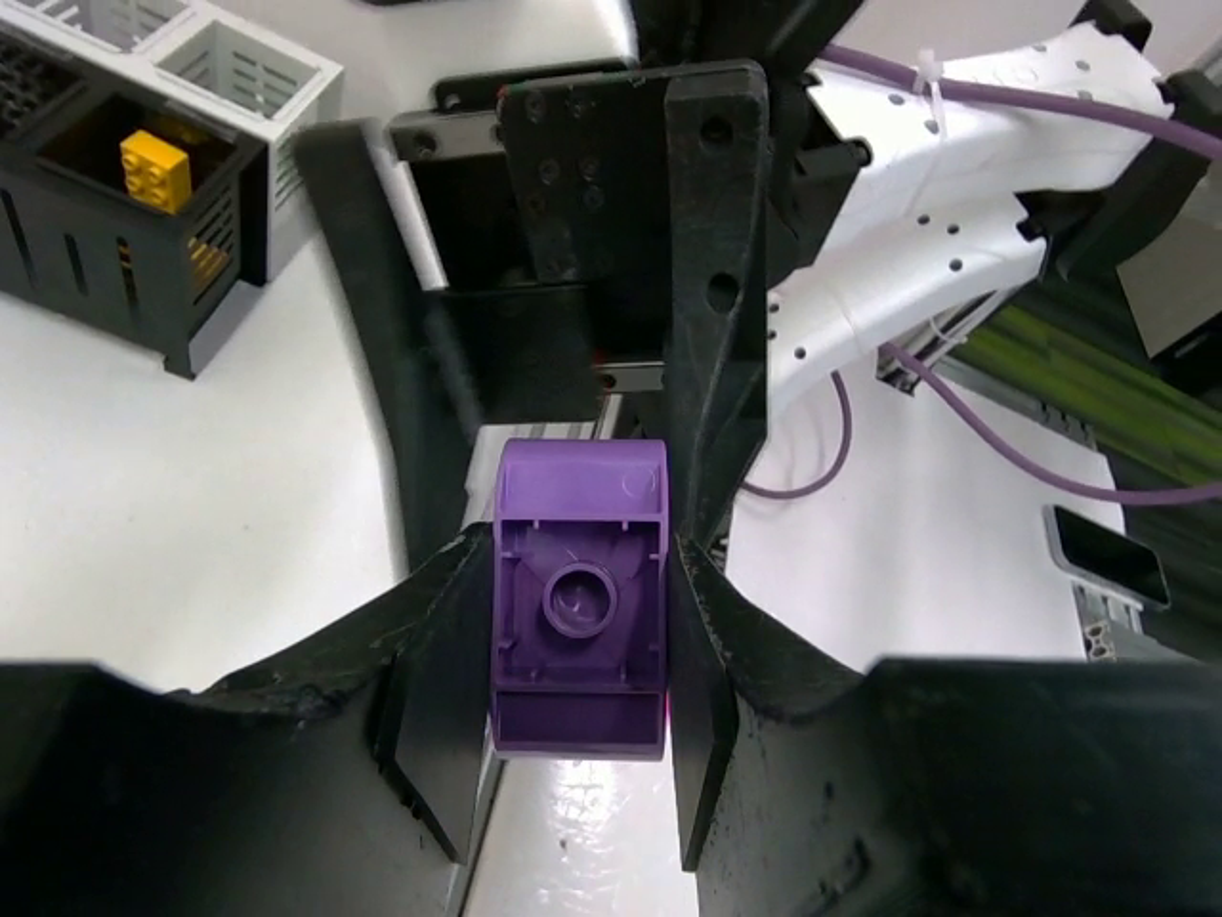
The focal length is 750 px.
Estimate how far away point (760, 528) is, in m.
0.63
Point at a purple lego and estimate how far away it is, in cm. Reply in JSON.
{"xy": [583, 507], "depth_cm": 13.8}
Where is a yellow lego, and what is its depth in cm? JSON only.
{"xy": [155, 163], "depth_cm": 45.0}
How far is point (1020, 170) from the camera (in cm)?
35.5
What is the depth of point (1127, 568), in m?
0.77
